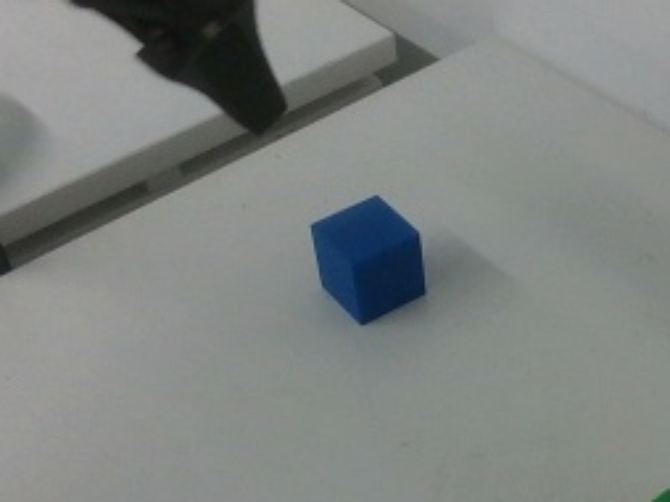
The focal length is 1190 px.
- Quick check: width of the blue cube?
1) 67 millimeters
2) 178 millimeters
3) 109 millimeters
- 1
